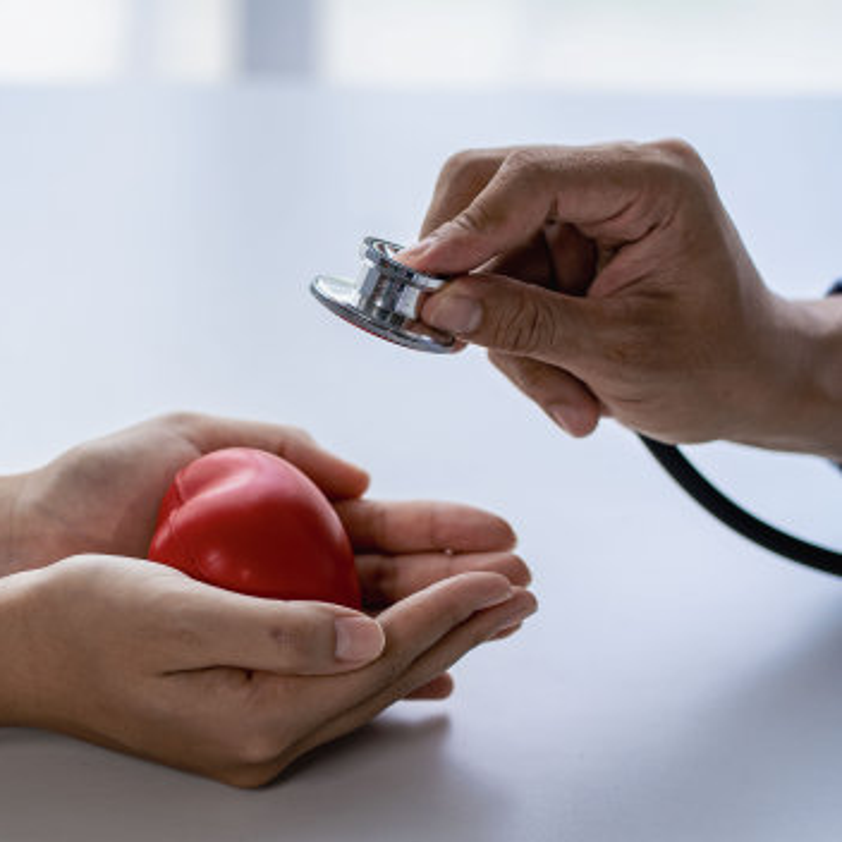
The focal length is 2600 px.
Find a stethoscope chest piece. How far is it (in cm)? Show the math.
Pixel: (383, 297)
Edge pixels: (319, 276), (458, 345)
Size in pixels = √((458 - 319)² + (345 - 276)²) = 155 px
True size ≈ 4.6 cm
Depth = focal length × true size / size in pixels = 2600 × 4.6 / 155 = 77.2 cm
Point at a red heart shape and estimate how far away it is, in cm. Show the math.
Pixel: (254, 529)
Edge pixels: (166, 493), (357, 577)
Size in pixels = √((357 - 166)² + (577 - 493)²) = 209 px
True size ≈ 6.4 cm
Depth = focal length × true size / size in pixels = 2600 × 6.4 / 209 = 79.6 cm
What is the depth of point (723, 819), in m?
0.763
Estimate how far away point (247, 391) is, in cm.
104.2
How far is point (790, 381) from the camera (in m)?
0.840
